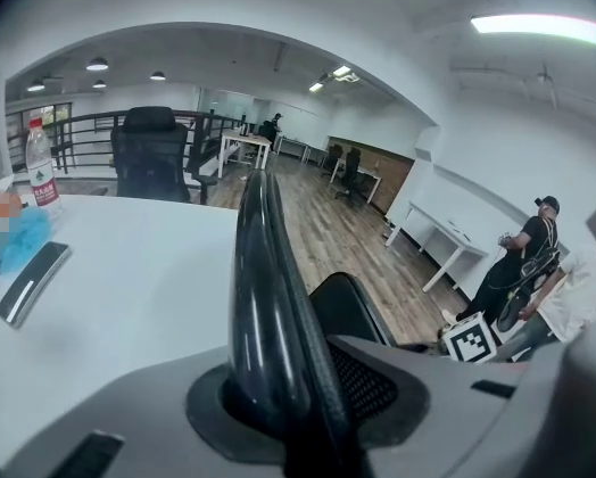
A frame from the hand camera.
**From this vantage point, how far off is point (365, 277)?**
Estimated at 167.1 cm.

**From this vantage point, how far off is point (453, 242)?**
Estimated at 221.2 cm.

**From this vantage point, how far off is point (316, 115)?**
Estimated at 582.8 cm.

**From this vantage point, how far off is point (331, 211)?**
Estimated at 298.3 cm.

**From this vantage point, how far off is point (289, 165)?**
Estimated at 552.1 cm.

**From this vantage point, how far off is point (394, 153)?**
Estimated at 358.8 cm.

